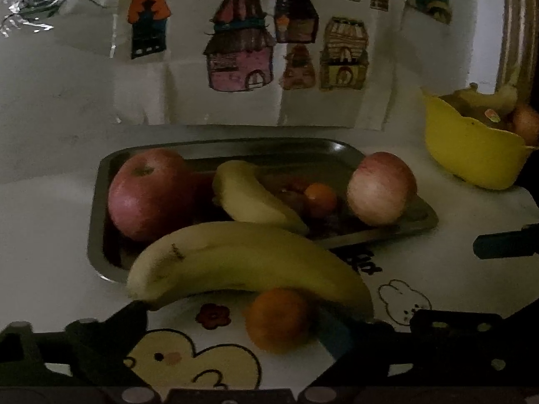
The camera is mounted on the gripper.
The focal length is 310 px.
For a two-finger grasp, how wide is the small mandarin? approx. 1.2 in
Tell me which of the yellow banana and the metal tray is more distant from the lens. the metal tray
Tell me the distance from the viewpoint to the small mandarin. approx. 5.6 in
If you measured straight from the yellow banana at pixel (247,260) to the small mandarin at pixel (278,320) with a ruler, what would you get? approx. 1.4 in
